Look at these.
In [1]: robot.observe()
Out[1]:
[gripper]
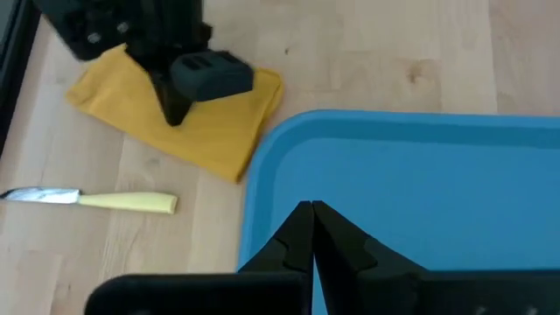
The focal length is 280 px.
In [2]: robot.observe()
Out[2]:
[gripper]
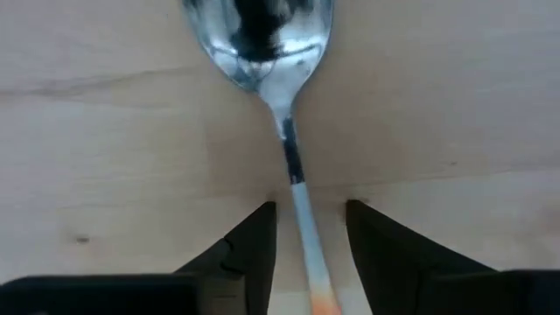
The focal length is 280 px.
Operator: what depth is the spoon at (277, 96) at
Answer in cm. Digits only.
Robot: 9.4
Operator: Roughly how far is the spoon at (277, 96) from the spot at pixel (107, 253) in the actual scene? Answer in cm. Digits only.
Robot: 8.8
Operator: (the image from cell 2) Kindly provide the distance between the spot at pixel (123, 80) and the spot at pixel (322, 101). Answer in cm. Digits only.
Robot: 6.6
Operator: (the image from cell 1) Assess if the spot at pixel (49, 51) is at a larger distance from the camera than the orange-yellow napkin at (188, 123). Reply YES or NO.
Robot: YES.
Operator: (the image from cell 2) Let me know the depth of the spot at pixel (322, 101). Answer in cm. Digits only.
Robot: 9.7
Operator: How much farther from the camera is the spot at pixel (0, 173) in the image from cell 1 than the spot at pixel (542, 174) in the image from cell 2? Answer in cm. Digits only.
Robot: 21.1
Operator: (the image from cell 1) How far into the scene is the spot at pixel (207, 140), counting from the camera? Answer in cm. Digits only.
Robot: 28.4
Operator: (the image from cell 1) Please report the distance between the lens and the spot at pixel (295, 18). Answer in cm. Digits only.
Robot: 29.6
